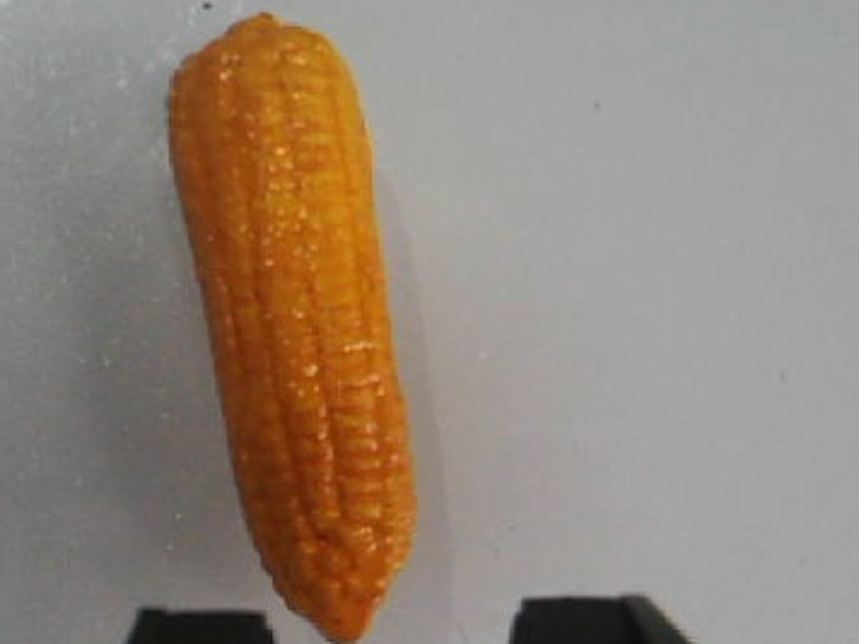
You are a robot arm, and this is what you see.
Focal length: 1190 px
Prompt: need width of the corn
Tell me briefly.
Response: Roughly 3.7 cm.

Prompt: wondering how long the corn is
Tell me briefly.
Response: 13.3 cm, roughly.

